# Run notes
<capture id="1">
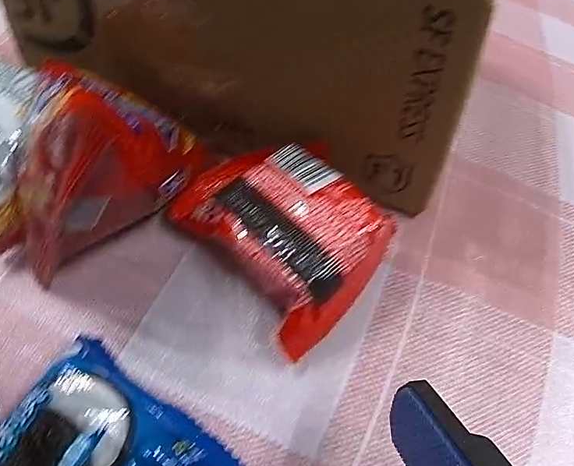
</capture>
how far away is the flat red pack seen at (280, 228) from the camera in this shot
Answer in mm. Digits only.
146

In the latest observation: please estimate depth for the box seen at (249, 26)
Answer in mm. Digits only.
142

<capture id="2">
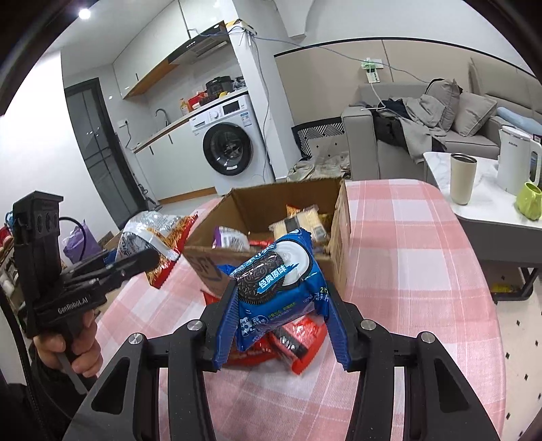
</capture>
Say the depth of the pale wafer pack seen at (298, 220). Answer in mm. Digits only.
249

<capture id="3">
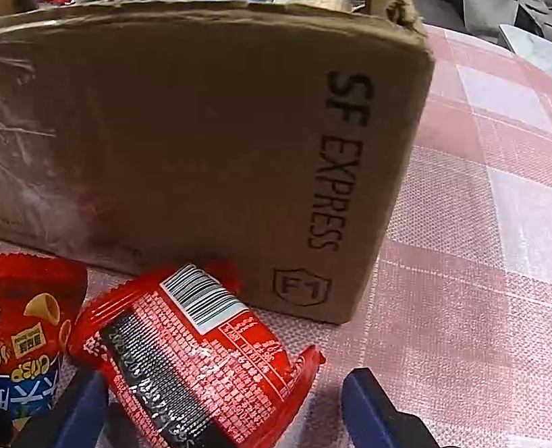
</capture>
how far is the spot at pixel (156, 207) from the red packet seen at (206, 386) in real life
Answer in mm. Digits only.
49

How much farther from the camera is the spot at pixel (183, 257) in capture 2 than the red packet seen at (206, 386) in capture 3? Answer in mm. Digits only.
339

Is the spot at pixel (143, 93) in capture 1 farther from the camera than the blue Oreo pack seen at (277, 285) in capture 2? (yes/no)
yes

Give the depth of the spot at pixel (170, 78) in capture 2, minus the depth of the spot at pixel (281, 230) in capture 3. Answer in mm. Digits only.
1703

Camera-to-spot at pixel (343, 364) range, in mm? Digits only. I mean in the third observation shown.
126

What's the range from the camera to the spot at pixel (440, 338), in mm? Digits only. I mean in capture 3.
134

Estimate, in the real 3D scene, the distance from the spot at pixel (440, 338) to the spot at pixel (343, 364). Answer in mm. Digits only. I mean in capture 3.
38

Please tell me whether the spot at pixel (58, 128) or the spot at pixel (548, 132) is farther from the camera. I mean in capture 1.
spot at pixel (548, 132)

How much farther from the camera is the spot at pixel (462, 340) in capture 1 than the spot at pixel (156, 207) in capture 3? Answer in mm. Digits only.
47

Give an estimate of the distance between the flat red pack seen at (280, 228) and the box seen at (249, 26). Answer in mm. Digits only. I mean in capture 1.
65

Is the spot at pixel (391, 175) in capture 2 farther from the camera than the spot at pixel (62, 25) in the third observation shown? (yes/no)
yes

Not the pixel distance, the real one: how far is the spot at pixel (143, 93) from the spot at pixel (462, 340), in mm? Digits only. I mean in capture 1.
156

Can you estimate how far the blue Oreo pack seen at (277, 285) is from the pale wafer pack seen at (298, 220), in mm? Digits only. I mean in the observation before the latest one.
152

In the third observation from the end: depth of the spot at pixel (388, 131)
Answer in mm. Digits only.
156

